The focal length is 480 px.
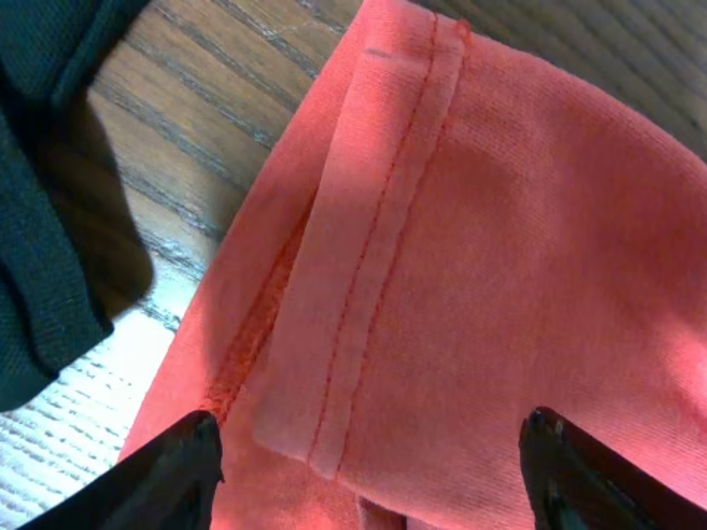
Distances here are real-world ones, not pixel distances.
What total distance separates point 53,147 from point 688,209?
5.48 inches

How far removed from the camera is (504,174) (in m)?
0.10

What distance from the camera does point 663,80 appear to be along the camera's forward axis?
0.11 metres

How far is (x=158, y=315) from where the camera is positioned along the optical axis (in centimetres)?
10.8

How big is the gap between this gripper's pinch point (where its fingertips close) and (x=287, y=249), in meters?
0.04

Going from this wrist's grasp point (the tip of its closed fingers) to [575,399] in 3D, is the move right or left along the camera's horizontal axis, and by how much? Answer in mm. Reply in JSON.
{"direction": "right", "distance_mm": 49}

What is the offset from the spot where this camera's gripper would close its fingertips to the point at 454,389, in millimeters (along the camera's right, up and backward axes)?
(20, 6, -10)

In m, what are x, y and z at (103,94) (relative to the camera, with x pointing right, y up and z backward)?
(-0.051, 0.035, -0.099)

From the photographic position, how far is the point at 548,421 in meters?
0.08

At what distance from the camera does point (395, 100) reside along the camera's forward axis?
3.75 inches

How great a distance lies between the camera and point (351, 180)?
0.10 meters

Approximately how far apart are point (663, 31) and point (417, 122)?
66 mm

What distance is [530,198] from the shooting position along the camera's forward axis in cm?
10.3

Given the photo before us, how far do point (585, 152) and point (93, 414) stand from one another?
0.12 meters

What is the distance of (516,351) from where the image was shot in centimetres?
10.7

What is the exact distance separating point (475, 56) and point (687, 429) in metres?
0.10

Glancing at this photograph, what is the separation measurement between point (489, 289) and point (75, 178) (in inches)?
3.57

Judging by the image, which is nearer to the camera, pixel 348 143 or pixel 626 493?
pixel 626 493

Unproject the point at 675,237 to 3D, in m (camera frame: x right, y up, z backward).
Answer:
(0.075, 0.006, -0.108)

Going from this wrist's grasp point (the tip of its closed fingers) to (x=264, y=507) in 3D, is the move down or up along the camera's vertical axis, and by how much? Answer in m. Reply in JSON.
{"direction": "down", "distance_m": 0.021}

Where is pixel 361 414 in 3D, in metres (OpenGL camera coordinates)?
(0.002, -0.031, -0.100)

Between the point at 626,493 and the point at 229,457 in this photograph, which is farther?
the point at 229,457

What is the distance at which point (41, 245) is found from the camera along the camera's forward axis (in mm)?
90

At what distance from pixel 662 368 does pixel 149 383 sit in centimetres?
12.0
